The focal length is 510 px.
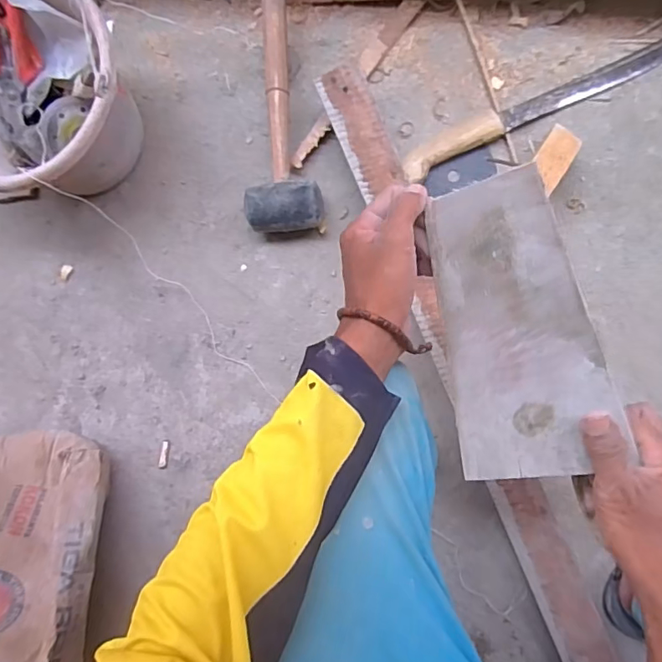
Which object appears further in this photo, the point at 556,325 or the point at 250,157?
the point at 250,157

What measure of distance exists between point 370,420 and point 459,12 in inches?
22.74

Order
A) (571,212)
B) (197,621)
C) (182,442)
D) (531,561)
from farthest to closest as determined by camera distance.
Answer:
(182,442) > (571,212) > (531,561) > (197,621)

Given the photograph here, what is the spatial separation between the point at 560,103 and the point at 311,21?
339 millimetres

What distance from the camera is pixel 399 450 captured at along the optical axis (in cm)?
38.0

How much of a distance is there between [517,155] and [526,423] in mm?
413

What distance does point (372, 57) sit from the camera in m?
0.69

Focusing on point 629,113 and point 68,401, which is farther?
point 68,401

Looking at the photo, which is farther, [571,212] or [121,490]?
[121,490]

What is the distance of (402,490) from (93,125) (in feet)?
1.65

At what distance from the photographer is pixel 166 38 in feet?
2.44

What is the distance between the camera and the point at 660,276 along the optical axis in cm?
61.0

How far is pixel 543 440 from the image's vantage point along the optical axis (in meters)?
0.36

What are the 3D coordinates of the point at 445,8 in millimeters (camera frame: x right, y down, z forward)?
(148, -407, 681)

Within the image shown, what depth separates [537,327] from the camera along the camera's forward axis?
353 millimetres

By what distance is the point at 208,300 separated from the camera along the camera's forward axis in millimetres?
693

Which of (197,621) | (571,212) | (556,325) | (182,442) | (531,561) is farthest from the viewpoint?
(182,442)

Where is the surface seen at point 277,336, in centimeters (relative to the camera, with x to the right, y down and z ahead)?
(-7.0, 0.9, 68.7)

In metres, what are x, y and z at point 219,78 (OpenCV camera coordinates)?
(-0.148, -0.336, 0.722)

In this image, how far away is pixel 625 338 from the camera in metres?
0.60

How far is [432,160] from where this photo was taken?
0.64 metres

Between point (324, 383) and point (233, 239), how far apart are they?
1.334 ft

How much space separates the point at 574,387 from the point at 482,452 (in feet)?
0.27
